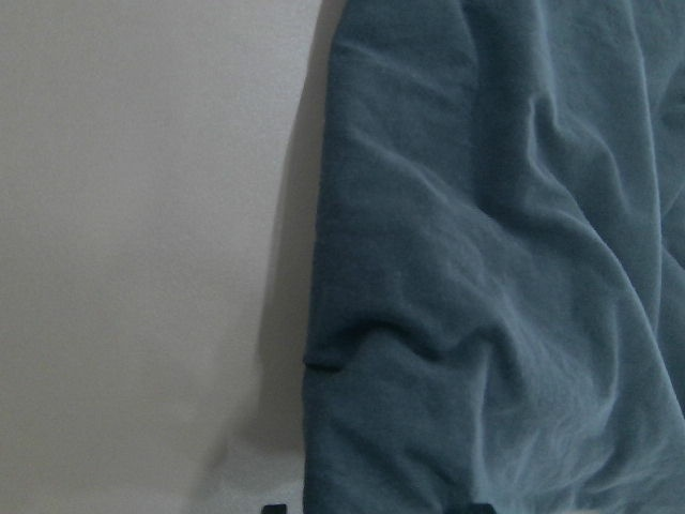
**What distance is the spot at pixel (55,426) from the camera at? Use cm. No need to be exact.**
The spot at pixel (55,426) sits 14 centimeters from the camera.

**Depth to the spot at pixel (654,458), please. Use cm. No need to be exact.**
The depth of the spot at pixel (654,458) is 25 centimeters.

**how far away is the spot at pixel (474,488) from the camera in this shot
Use cm. No need to be exact.**
Measured from the camera, the spot at pixel (474,488) is 17 centimeters away.

**In this picture, how far from the camera is the spot at pixel (577,46)? Use cm. No need to be exact.**
The picture puts the spot at pixel (577,46) at a depth of 24 centimeters.

